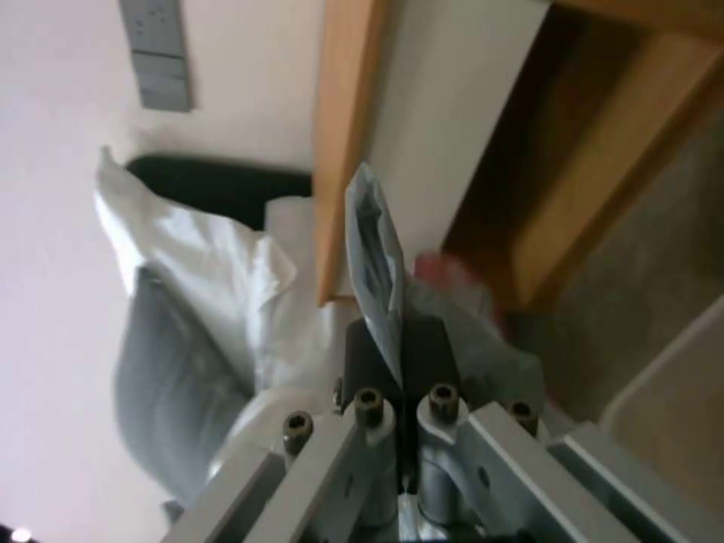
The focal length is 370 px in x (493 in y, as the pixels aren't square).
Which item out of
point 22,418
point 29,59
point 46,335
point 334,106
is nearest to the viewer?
point 334,106

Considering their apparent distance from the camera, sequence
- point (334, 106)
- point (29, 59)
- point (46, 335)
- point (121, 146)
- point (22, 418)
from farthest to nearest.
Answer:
1. point (22, 418)
2. point (46, 335)
3. point (121, 146)
4. point (29, 59)
5. point (334, 106)

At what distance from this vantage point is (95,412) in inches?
57.44

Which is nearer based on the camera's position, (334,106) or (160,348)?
(334,106)

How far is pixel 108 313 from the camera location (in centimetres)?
106.8

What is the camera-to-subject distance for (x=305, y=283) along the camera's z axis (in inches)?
26.87

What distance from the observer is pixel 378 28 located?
0.303 m

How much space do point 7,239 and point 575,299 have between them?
122.4 centimetres

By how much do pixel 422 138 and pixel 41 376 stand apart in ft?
4.841

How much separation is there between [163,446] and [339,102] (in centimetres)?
57.0

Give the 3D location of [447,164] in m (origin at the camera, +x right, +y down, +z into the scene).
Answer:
(0.100, -0.098, 0.440)

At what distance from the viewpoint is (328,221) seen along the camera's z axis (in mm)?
481

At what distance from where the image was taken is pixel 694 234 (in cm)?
47.8

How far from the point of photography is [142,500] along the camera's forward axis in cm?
169.6

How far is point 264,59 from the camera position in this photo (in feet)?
2.240

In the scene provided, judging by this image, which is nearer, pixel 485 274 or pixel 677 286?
pixel 677 286

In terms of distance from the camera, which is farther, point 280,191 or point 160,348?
point 280,191

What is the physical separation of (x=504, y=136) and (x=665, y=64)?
0.301m

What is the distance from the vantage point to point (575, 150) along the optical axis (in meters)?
0.571

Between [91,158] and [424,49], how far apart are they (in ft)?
2.446

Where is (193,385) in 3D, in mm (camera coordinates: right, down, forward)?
(-310, 151, 662)

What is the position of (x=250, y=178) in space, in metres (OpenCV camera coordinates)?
(-0.252, -0.159, 0.812)

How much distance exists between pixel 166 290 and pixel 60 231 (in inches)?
14.25
